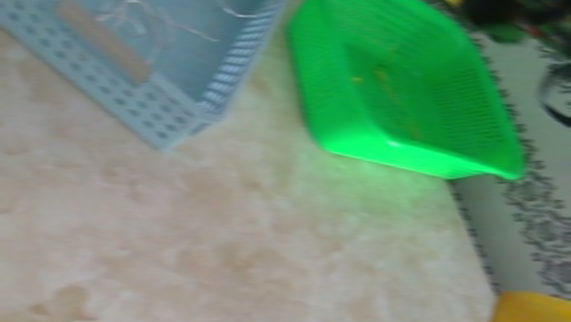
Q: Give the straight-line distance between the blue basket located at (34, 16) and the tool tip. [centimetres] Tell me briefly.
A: roughly 34.2 centimeters
